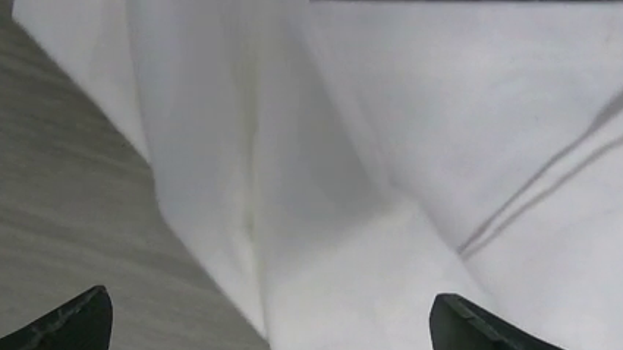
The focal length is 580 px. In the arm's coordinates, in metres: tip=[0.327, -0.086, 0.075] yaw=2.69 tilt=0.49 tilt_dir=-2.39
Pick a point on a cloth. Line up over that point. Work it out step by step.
Cloth: at (361, 158)
Where the gripper would land: (246, 214)
Gap right in the image ≈ 0.040 m
Gap up in the image ≈ 0.018 m
Image right, in the arm's axes = (cos(yaw), sin(yaw)) = (cos(2.69), sin(2.69)) = (-0.900, 0.436)
Image up, in the arm's axes = (-sin(yaw), cos(yaw)) = (-0.436, -0.900)
Move = gap right × image right + gap up × image up = 0.040 × (-0.900, 0.436) + 0.018 × (-0.436, -0.900) = (-0.044, 0.001) m
Goal = tip + move = (0.327, -0.086) + (-0.044, 0.001) = (0.283, -0.085) m
Length of the move = √((-0.044)² + 0.001²) = 0.044 m
Lined up already (within 0.02 m)? 0.044 ≥ 0.02, so no
